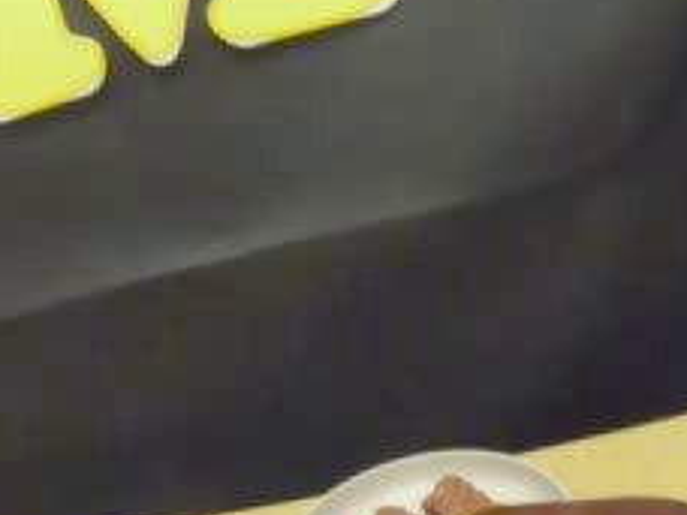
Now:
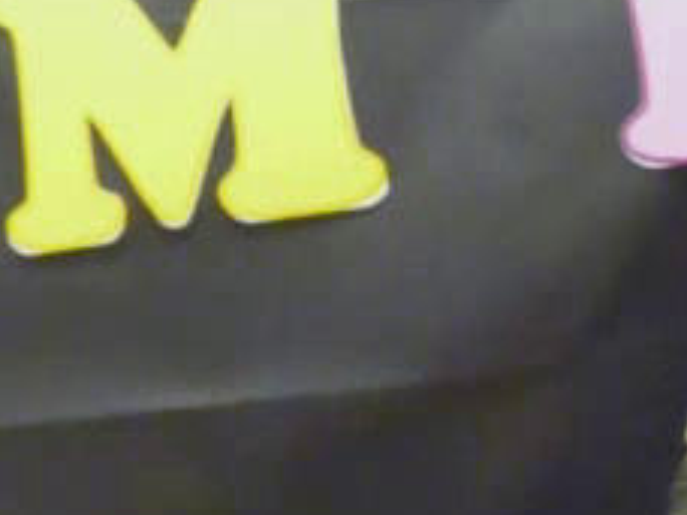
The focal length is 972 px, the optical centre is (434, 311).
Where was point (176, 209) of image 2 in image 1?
[161, 43]
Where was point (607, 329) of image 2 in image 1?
[666, 130]
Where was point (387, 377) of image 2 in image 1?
[429, 206]
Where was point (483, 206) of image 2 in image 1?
out of view
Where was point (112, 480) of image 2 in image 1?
[138, 359]
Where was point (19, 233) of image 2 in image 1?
out of view
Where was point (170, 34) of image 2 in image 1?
out of view
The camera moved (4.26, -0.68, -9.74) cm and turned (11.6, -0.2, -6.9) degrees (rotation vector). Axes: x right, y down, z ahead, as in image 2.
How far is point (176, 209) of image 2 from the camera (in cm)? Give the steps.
Match in image 1: (161, 43)
Lens distortion: too large to triangulate
Estimated depth ≈ 84.7 cm
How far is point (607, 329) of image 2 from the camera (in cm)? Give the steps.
Match in image 1: (666, 130)
Lens distortion: too large to triangulate
Estimated depth ≈ 86.6 cm
